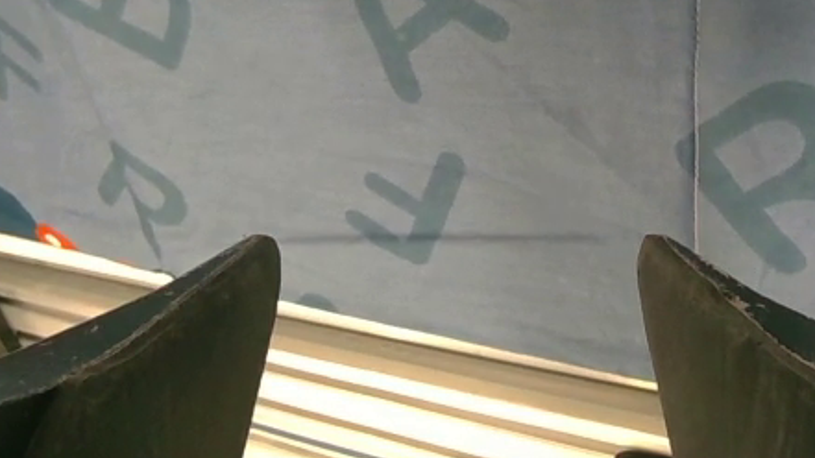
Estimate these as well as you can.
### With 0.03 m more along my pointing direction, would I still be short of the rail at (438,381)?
yep

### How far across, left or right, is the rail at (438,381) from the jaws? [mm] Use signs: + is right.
-12

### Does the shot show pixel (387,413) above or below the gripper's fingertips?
below

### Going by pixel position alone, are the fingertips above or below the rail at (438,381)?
above

